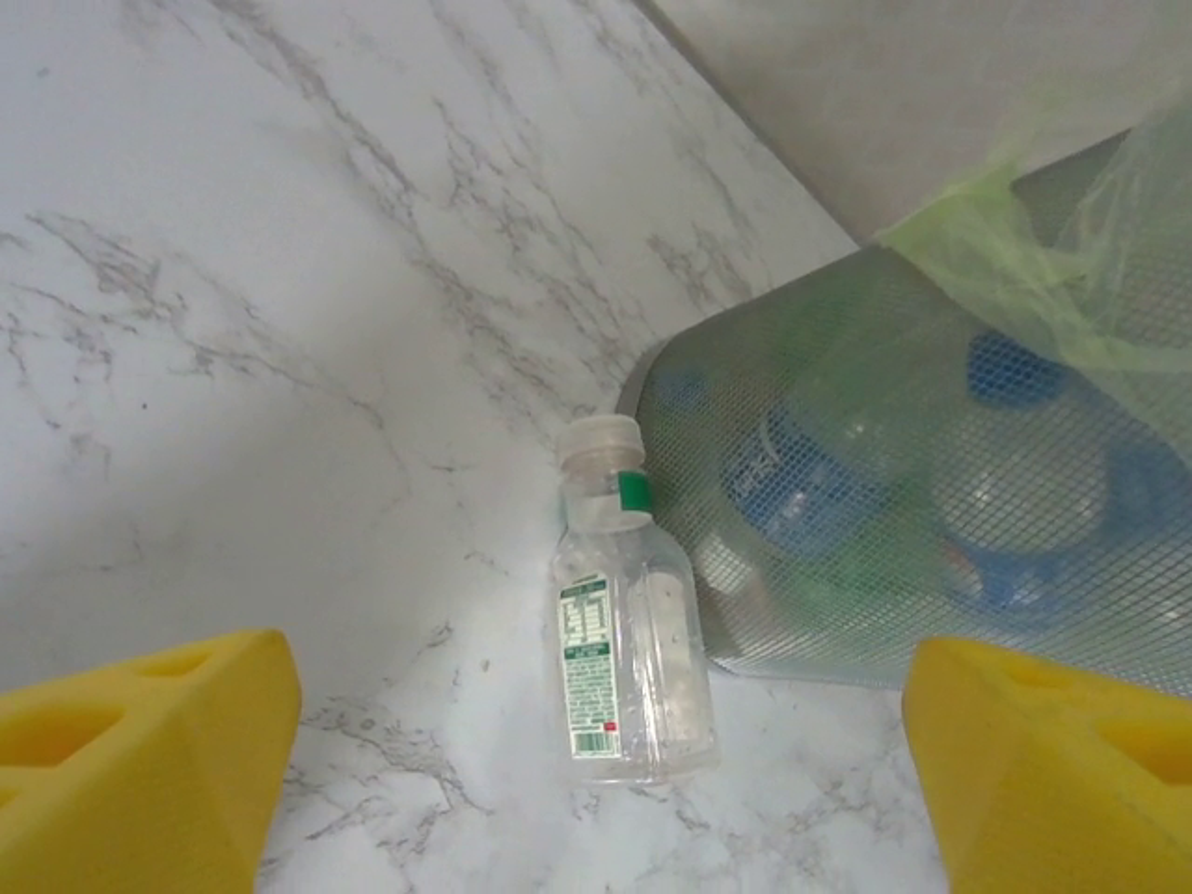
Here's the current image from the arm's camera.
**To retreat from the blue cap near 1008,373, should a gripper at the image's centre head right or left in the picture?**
left

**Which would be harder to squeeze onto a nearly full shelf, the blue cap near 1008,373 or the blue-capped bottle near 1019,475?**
the blue-capped bottle

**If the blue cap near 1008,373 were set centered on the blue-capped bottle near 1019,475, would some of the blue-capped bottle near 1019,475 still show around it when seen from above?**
yes

